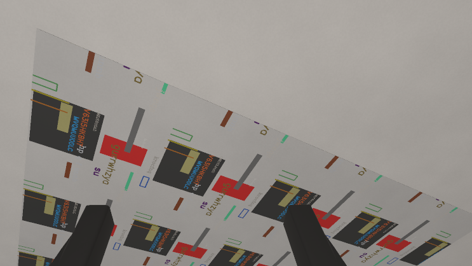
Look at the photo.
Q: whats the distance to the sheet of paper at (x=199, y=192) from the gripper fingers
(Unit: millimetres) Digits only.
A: 65
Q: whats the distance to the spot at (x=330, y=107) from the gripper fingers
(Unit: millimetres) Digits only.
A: 87
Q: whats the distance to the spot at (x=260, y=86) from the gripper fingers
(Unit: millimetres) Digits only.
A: 67
